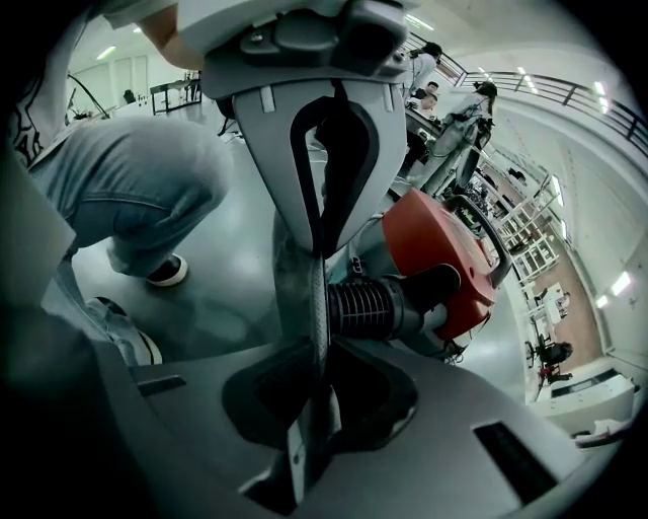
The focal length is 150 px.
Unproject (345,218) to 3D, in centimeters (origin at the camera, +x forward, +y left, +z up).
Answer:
(9.3, -1.3, 2.6)

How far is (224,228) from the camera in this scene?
0.539 meters

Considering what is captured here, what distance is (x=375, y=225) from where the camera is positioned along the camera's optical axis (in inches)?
8.36

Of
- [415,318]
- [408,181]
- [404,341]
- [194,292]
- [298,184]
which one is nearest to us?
[298,184]

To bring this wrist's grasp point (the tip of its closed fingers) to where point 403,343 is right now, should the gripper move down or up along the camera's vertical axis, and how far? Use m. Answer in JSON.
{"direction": "down", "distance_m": 0.052}

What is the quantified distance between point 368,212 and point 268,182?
62 millimetres

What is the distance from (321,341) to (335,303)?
0.028m

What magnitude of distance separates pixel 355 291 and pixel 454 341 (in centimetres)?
17.8

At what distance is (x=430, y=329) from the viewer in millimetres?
138

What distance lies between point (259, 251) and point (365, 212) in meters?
0.521

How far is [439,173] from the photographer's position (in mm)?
1345

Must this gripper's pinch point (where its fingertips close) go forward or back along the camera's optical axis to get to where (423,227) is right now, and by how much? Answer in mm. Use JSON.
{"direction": "forward", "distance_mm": 36}

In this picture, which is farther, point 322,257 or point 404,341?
point 404,341

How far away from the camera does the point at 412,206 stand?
161 millimetres

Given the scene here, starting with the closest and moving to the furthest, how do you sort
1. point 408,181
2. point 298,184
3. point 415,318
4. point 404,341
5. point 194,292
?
point 298,184 < point 415,318 < point 404,341 < point 194,292 < point 408,181

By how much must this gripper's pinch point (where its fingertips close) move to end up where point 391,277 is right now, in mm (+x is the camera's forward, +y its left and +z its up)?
(35, -71, 36)

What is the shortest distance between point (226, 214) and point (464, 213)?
2765 millimetres

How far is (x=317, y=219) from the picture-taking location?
3.56 inches

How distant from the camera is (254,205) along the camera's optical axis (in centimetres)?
64.8

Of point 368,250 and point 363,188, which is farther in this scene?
point 368,250

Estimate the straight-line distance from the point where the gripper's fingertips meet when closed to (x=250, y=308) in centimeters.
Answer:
40.6

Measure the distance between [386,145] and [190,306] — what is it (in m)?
0.575

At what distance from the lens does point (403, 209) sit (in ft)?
0.567

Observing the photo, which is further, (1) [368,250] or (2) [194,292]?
(2) [194,292]

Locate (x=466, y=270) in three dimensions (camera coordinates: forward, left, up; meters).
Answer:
(0.110, -0.128, -0.009)

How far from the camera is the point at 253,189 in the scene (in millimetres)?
704

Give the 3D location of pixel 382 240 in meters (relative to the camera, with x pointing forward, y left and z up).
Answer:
(0.190, -0.073, 0.025)
